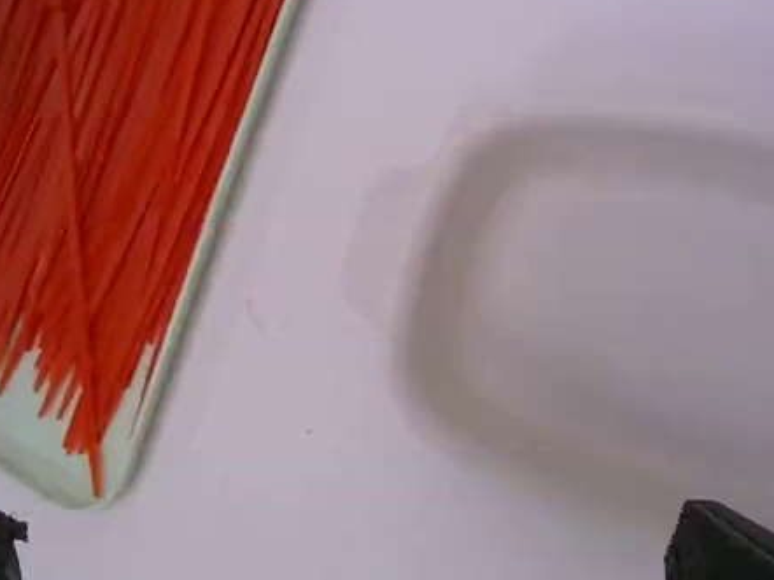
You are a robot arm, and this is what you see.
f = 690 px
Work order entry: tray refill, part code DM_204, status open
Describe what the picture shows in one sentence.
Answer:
A pale tray holding many thin red strips lies on a white surface beside a blurry, empty whitish tray, with dark gripper parts at the bottom corners.
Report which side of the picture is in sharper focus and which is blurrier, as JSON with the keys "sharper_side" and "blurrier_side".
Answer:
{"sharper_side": "left", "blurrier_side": "right"}
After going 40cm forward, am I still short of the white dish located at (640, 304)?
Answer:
No.
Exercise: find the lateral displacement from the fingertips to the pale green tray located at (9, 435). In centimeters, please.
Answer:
Left: 18.5cm.
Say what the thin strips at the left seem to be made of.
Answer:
Possibly plastic
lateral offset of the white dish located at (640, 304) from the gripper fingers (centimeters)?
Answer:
Right: 11.4cm.
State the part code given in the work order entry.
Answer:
The part code is DM_204.
